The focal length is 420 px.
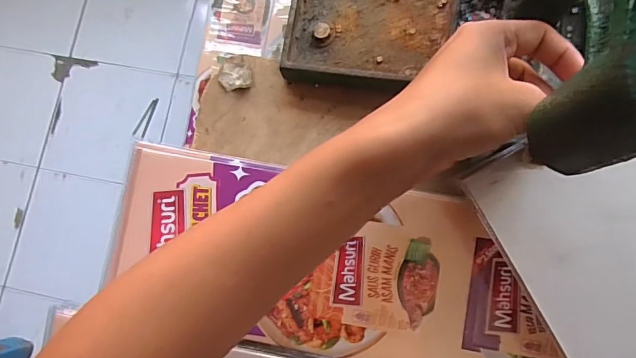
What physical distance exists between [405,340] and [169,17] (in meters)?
1.192

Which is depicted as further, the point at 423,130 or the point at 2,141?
the point at 2,141

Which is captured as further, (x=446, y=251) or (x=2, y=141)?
(x=2, y=141)

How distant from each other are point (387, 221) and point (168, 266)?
0.162 meters

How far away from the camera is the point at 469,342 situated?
0.954 feet

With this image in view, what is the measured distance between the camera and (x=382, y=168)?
20.7 cm

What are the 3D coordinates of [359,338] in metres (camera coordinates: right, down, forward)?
(0.030, 0.115, 0.300)

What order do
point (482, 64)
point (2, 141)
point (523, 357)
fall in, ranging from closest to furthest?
1. point (482, 64)
2. point (523, 357)
3. point (2, 141)

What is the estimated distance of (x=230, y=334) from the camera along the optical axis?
220 mm

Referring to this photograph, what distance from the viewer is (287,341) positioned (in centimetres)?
30.4

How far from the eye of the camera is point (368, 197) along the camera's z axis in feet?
0.708

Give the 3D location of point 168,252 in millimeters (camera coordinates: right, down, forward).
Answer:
(-73, 36, 203)

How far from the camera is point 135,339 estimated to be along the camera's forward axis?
0.193m

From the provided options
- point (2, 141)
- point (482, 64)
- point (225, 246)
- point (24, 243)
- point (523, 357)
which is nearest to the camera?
point (225, 246)

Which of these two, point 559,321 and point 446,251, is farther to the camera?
point 446,251

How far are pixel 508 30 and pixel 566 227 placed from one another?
0.395ft

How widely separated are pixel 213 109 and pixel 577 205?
272 mm

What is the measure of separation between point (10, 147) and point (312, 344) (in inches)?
61.78

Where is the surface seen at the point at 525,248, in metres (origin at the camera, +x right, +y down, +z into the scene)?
(0.123, 0.041, 0.246)

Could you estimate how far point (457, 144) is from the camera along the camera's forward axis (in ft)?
0.702

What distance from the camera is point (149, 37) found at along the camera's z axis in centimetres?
120.3

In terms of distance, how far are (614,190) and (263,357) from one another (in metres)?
0.254

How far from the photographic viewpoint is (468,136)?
21.2 centimetres
